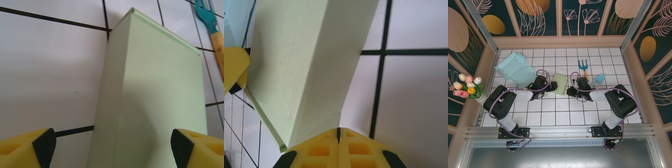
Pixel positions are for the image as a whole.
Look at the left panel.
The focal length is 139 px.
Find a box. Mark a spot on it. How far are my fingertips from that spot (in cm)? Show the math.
Where the fingertips would meet: pixel (113, 135), depth ~ 9.4 cm
Box: pixel (154, 101), depth ~ 10.9 cm
Forward = object depth - fingertip depth = 10.9 - 9.4 = 1.5 cm
Right of the fingertips ~ 3.2 cm
Down from the fingertips ~ -2.1 cm
Straight-line distance = sqrt(forward**2 + right**2 + down**2) = sqrt(1.5**2 + 3.2**2 + (-2.1)**2) = 4.1 cm
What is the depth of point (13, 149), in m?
0.07
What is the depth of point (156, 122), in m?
0.10
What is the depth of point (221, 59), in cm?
26.1
